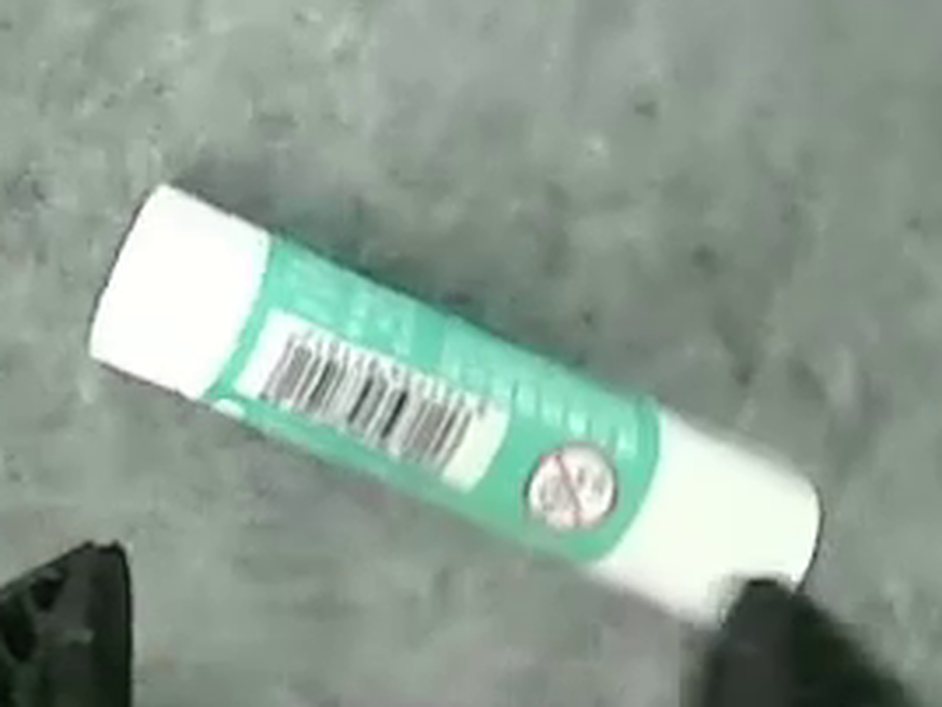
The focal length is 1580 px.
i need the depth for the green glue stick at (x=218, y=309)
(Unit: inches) 6.3 in
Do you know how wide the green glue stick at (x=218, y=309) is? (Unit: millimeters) 19 mm
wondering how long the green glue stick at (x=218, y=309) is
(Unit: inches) 3.3 in
